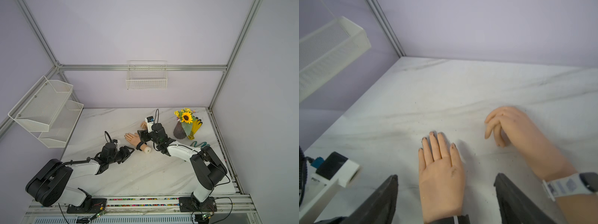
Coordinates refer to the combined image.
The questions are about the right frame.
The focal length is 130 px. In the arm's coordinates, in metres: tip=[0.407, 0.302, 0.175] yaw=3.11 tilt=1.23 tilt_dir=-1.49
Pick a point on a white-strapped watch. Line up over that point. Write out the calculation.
White-strapped watch: pixel (571, 186)
Going straight down, the gripper lands at: (473, 210)
Error right in the picture ≈ 0.116 m
Error up in the picture ≈ 0.010 m
Picture right, in the arm's axes = (cos(yaw), sin(yaw)) = (cos(3.11), sin(3.11)) = (-1.000, 0.032)
Picture up, in the arm's axes = (-sin(yaw), cos(yaw)) = (-0.032, -1.000)
Move = error right * picture right + error up * picture up = 0.116 * (-1.000, 0.032) + 0.010 * (-0.032, -1.000) = (-0.116, -0.006) m
Goal = tip + move = (0.407, 0.302) + (-0.116, -0.006) = (0.291, 0.296) m
Length of the move = sqrt((-0.116)^2 + (-0.006)^2) = 0.116 m
Lined up already (within 0.02 m)? 0.116 >= 0.02, so no
